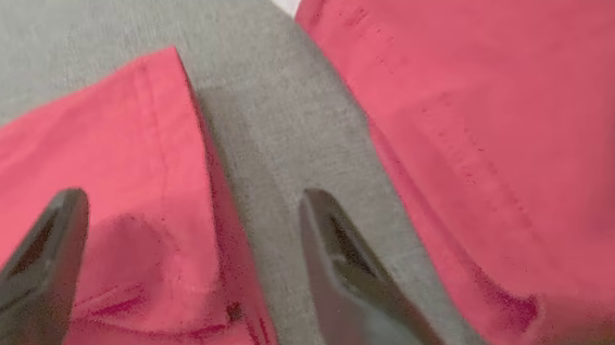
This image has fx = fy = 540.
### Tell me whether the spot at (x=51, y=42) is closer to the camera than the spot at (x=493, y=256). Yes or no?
no

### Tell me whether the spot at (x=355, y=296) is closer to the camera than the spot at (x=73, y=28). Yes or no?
yes

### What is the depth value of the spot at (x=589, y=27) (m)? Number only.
0.136

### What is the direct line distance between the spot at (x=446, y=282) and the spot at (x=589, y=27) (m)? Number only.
0.066

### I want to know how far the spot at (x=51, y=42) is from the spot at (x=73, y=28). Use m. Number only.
0.012

